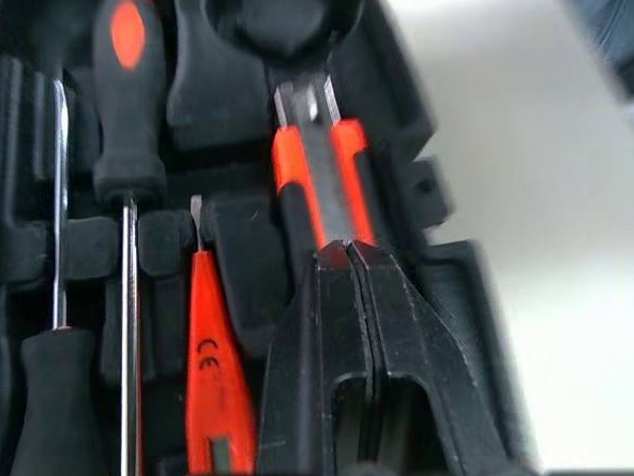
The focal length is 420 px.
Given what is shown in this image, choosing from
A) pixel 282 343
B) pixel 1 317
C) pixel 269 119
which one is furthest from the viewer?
pixel 269 119

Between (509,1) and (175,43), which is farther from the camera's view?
(509,1)

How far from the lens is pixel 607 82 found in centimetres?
17.9

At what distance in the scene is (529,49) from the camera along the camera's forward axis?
18.1 cm

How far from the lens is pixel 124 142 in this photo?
0.430ft

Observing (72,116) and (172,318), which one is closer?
(172,318)

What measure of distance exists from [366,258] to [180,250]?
0.065 metres

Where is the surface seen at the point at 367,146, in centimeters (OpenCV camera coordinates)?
(1.6, -2.9, 13.5)

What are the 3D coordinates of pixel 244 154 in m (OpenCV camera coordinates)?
(-0.025, -0.029, 0.147)

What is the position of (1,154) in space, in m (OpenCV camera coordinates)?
(-0.101, -0.027, 0.132)

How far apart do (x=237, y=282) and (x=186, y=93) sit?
0.069m

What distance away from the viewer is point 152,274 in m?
0.121

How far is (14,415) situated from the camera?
0.110 metres

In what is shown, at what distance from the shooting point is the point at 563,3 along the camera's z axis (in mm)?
194

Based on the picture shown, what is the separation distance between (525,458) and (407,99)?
0.107m

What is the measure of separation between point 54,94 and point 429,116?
13.1 centimetres

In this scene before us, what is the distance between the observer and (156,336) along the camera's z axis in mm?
119

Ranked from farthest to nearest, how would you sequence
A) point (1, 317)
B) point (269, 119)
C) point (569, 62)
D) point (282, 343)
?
point (569, 62) > point (269, 119) > point (1, 317) > point (282, 343)

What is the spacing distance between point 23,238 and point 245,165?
73 millimetres

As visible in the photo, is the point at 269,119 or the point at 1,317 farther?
the point at 269,119

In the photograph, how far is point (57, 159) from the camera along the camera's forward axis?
5.50 inches

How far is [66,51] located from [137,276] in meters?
0.098

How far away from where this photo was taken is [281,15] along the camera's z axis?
160 millimetres
